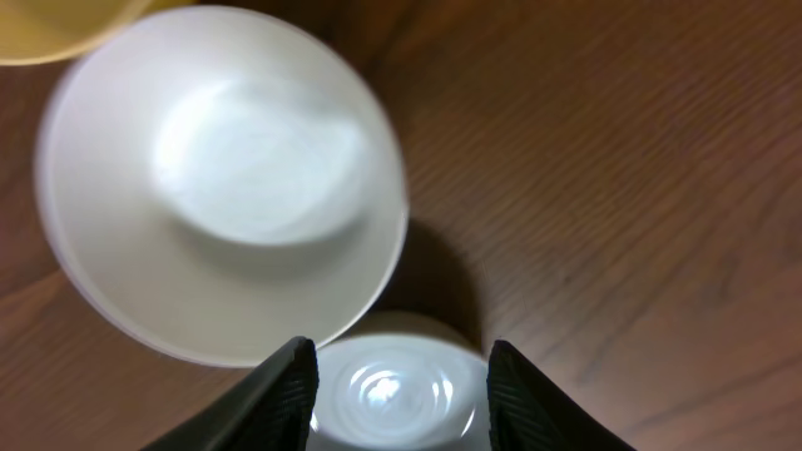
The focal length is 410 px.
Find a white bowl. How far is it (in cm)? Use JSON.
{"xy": [221, 193], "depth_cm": 17.8}
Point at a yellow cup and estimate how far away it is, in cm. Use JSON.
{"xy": [52, 29], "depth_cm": 15.0}
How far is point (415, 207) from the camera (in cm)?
18.2
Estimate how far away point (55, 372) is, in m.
0.20
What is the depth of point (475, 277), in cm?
18.9
